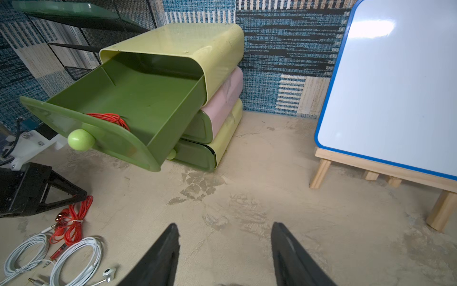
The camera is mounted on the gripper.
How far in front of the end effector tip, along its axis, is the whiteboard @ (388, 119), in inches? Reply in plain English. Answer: Projected onto the approach axis, the distance from the fingertips to the whiteboard @ (388, 119) comes to 7 inches.
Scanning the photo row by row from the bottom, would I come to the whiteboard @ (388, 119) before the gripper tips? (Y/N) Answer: N.
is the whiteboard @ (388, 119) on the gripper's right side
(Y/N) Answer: Y
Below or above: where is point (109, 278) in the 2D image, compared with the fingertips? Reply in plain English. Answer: In the 2D image, point (109, 278) is below the fingertips.
